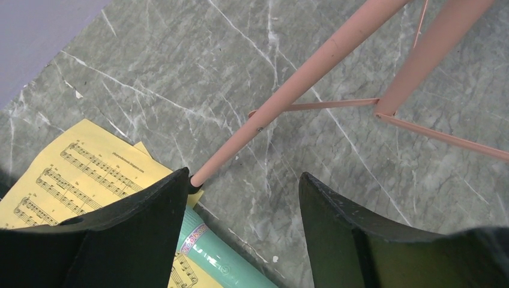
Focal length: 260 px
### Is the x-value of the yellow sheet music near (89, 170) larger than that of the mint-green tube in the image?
No

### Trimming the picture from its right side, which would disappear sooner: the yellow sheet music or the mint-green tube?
The mint-green tube

